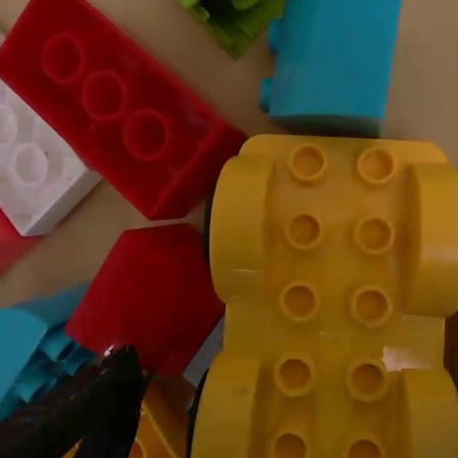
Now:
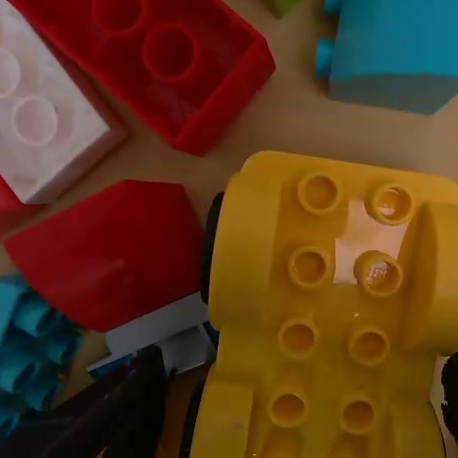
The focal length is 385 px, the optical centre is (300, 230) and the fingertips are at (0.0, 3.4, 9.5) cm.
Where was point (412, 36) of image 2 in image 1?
[333, 76]
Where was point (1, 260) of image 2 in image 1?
[15, 287]
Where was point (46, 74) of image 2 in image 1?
[38, 125]
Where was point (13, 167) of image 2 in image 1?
[14, 205]
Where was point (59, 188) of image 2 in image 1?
[54, 219]
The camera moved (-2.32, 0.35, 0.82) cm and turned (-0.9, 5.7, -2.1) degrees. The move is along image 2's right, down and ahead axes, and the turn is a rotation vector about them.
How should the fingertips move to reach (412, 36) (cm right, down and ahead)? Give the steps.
In image 1: (333, 76)
Lens distortion: small
Without the rotation = (333, 76) rotated by (0.9, -5.7, 2.1) degrees = (300, 70)
Parallax in x = 300 - 412 = -112 px
Pixels from centre = 300 - 300 = 0 px
Depth = (focal length * move right - pixels from centre * move ahead) / parallax = (385 * (-2.32) - 0 * 0.82) / (-112) = (-893.2 - 0) / (-112) = -893.2 / (-112) = 8.0 cm
Right of the camera = (x - centre x) * depth / focal length = (412 - 300) * 8.0 / 385 = 2.3 cm
Down from the camera = (y - centre y) * depth / focal length = (36 - 230) * 8.0 / 385 = -4.0 cm
Offset = (right, down, depth) - fingertips = (2.3, -4.0, 8.0) - (0.0, 3.4, 9.5) = (2.3, -7.4, -1.5) cm
Would the fingertips close on that exact spot? no
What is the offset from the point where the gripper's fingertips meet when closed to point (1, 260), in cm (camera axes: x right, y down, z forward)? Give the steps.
In image 1: (15, 287)
Lens distortion: small
Without the rotation = (15, 287) rotated by (0.9, -5.7, 2.1) degrees = (-51, 273)
Parallax in x = -51 - 1 = -52 px
Pixels from centre = -51 - 300 = -351 px
Depth = (focal length * move right - pixels from centre * move ahead) / parallax = (385 * (-2.32) - (-351) * 0.82) / (-52) = (-893.2 - (-287.82)) / (-52) = -605.38 / (-52) = 11.6 cm
Right of the camera ≈ -9.2 cm
Down from the camera ≈ 0.9 cm
Offset = (right, down, depth) - fingertips = (-9.2, 0.9, 11.6) - (0.0, 3.4, 9.5) = (-9.2, -2.5, 2.1) cm
Would the fingertips close on that exact spot? no
